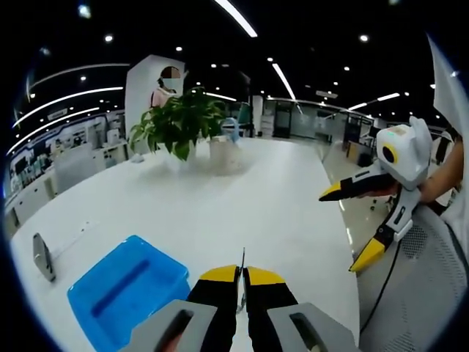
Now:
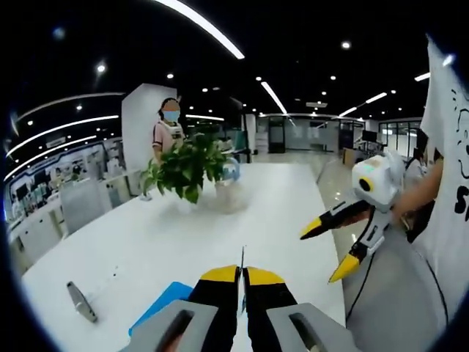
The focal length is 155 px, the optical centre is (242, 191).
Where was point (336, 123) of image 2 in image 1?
[344, 116]
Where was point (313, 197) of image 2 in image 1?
[318, 173]
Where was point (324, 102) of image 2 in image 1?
[334, 93]
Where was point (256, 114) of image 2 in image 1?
[263, 96]
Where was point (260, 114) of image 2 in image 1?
[268, 97]
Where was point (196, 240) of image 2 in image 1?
[179, 199]
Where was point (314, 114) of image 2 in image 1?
[322, 103]
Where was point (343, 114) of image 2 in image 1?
[352, 108]
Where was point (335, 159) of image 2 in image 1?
[339, 151]
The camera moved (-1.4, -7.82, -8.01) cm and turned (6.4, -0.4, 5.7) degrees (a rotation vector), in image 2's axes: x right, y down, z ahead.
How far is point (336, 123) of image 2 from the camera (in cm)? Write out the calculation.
Same point in image 1: (344, 116)
Lens distortion: too large to triangulate
Estimated depth ≈ 493.2 cm
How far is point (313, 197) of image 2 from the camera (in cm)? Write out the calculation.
Same point in image 1: (318, 173)
Lens distortion: too large to triangulate
Estimated depth ≈ 74.1 cm
